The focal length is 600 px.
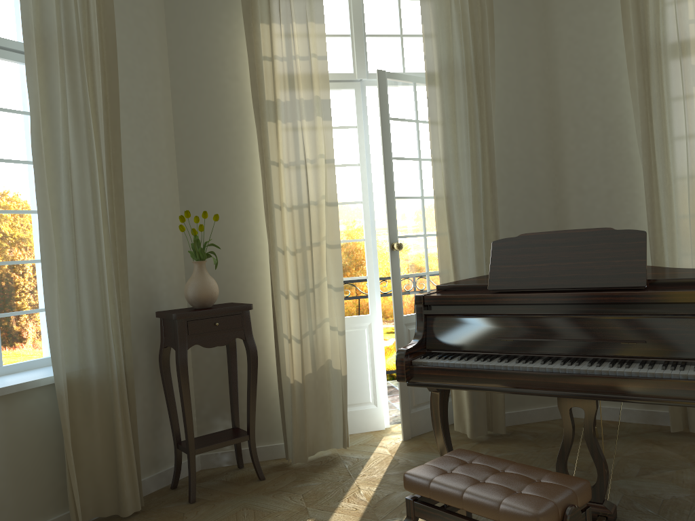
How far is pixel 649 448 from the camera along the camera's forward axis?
3871mm

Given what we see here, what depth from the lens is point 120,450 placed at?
333 centimetres

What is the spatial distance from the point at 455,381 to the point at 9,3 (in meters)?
3.27

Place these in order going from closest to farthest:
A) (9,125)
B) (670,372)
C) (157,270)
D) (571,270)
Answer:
1. (670,372)
2. (571,270)
3. (9,125)
4. (157,270)

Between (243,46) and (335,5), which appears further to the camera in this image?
(335,5)

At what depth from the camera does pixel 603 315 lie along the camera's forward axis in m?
2.67

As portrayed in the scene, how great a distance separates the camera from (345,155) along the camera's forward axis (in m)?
4.61

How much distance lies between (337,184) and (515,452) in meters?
2.28

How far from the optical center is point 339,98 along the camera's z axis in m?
4.60

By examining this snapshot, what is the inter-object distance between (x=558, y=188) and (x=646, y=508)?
7.85ft

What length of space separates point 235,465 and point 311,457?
52 centimetres

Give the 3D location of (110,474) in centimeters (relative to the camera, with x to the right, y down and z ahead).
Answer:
(-132, 119, 336)

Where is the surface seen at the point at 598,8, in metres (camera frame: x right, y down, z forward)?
(1.83, -1.84, 4.40)

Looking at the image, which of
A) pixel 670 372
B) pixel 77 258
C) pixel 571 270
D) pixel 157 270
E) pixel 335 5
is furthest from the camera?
pixel 335 5

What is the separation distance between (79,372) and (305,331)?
142 centimetres

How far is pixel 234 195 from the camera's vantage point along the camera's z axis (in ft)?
13.6

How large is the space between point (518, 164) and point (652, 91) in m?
1.00

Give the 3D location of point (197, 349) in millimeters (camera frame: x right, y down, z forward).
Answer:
(-1020, 601, 4082)

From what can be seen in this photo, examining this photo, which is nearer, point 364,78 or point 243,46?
point 243,46

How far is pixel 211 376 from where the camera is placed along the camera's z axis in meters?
4.10

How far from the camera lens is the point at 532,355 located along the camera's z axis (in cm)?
282

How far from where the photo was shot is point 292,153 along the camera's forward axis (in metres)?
4.02
